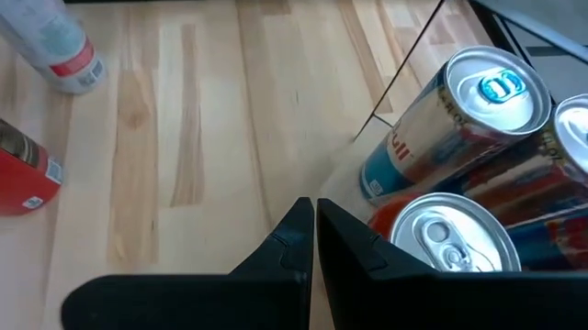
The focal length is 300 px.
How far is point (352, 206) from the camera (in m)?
0.251
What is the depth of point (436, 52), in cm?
40.1
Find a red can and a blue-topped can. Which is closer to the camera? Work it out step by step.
Red can: pixel (31, 172), depth ≈ 23.5 cm
Blue-topped can: pixel (480, 106), depth ≈ 13.8 cm
Depths: 13.8 < 23.5
Closer: blue-topped can
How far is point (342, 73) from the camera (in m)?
0.368
